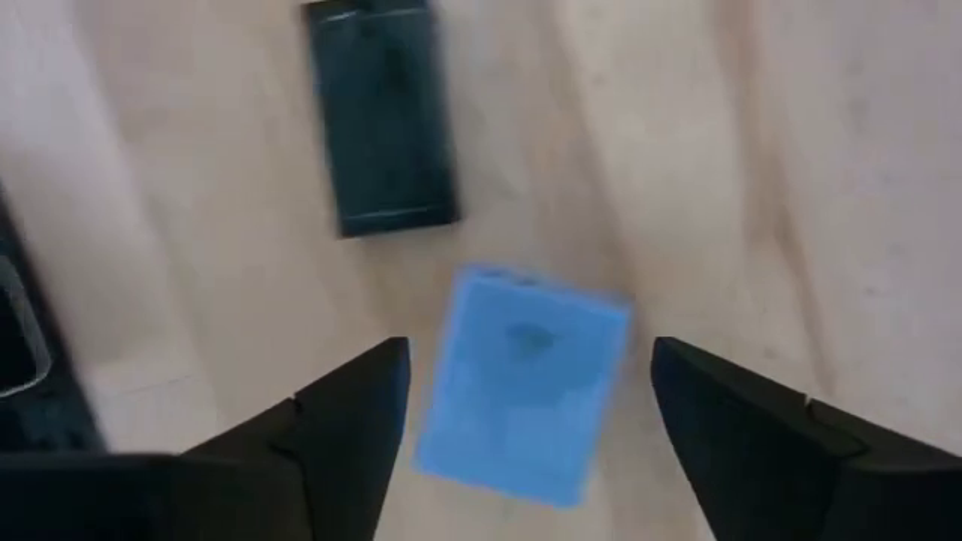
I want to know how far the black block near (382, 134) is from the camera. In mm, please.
119 mm

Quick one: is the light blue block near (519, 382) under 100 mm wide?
yep

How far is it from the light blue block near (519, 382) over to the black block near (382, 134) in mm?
68 mm

